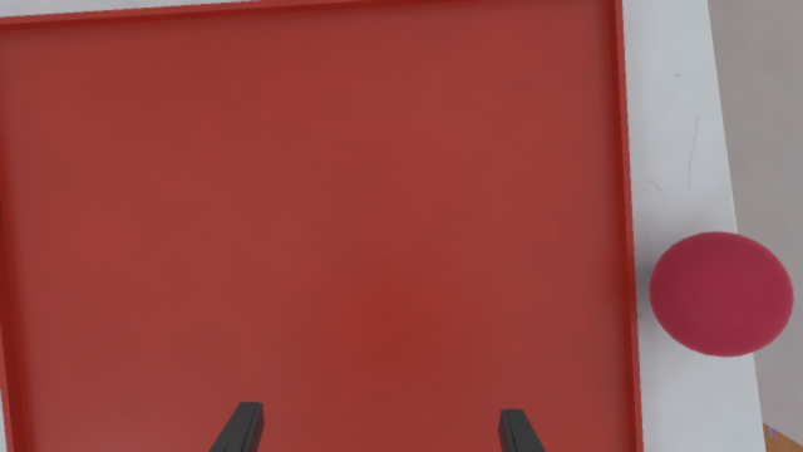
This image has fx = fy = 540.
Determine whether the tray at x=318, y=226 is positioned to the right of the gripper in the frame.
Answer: no
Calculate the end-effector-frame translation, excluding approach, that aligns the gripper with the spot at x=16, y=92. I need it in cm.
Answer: left 17.1 centimeters, then up 5.4 centimeters
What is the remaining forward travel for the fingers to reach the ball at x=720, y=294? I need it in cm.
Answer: 6.8 centimeters
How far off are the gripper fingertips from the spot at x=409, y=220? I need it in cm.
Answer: 12.1 centimeters
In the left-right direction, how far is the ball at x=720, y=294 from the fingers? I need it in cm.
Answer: right 12.9 centimeters
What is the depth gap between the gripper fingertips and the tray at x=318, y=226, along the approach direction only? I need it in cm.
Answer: 12.0 centimeters
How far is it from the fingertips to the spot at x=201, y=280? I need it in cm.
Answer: 14.2 centimeters
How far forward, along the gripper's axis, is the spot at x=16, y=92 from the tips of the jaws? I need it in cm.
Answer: 14.4 centimeters
